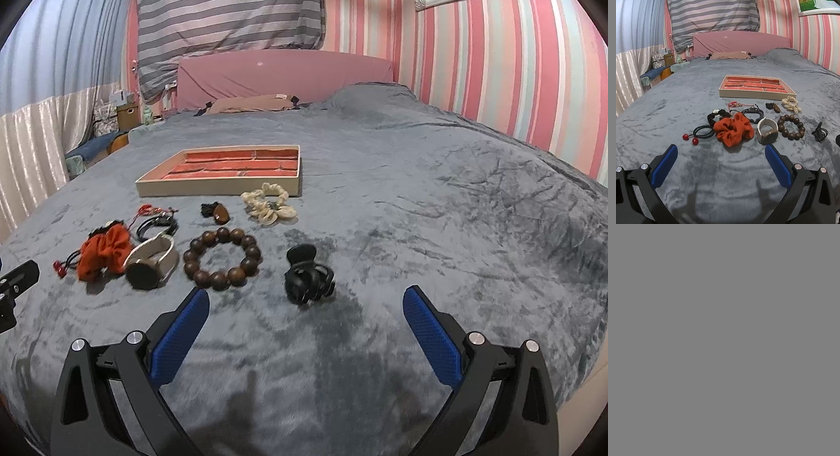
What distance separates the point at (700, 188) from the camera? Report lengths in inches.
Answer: Roughly 5.8 inches.
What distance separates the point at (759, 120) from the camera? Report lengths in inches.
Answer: Roughly 11.5 inches.
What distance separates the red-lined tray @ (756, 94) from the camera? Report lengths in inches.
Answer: Roughly 16.0 inches.
